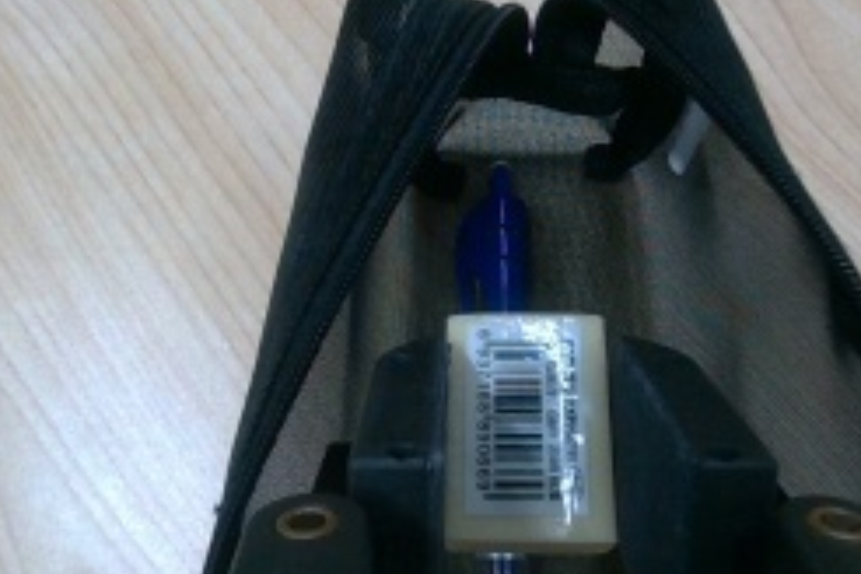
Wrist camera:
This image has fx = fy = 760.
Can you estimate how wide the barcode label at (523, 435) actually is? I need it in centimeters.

It's about 1.5 cm across.

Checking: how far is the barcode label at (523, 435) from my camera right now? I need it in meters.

It's 0.103 m away.

